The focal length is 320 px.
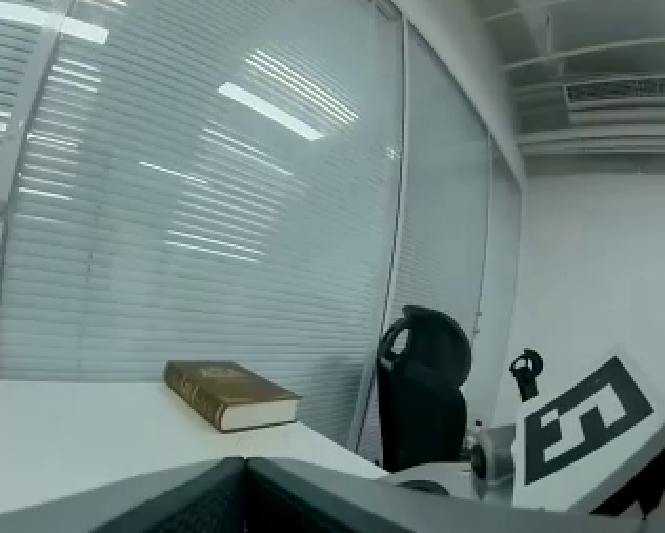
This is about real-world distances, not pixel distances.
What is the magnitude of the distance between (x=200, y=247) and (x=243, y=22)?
59.8cm

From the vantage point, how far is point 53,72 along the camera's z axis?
38.9 centimetres

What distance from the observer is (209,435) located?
383 mm

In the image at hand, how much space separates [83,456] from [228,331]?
1.466 ft

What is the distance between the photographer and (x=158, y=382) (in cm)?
54.4

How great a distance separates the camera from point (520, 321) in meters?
2.841

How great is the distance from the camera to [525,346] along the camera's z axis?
276.0cm

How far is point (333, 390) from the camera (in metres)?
0.973

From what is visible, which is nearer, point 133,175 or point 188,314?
point 133,175

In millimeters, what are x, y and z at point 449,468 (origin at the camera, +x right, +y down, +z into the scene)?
(79, 123, 179)

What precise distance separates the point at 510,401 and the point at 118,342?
3.118 meters

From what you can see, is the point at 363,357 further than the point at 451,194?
No

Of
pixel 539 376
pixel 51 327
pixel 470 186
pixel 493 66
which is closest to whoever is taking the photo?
pixel 51 327

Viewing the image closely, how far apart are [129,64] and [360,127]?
72.4 cm

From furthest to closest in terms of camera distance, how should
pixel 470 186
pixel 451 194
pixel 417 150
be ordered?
pixel 470 186, pixel 451 194, pixel 417 150

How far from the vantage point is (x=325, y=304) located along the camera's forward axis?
3.021ft

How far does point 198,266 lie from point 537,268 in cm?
316.1

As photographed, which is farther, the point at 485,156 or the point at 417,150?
the point at 485,156

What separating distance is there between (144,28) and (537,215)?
3.442 meters

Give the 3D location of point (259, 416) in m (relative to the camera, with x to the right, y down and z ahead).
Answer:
(-0.105, 0.232, 0.448)

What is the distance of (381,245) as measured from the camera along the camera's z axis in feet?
3.717

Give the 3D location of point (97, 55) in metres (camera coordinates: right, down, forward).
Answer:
(-0.412, -0.425, 0.448)

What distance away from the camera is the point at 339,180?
96.1cm
